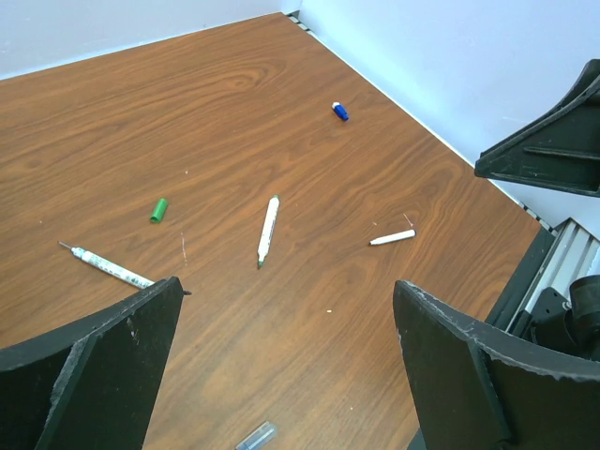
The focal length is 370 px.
[request] Depth-wise, which is further back, pixel 197,412 or pixel 238,266?
a) pixel 197,412 b) pixel 238,266
[reply] b
[request] Guess how far pixel 243,124 is from the lens.
a) 31.8 cm b) 9.3 cm c) 17.2 cm d) 58.8 cm
[reply] d
[request] Say the depth of pixel 511,289.
a) 178.8 cm b) 100.0 cm c) 319.9 cm d) 55.9 cm
[reply] d
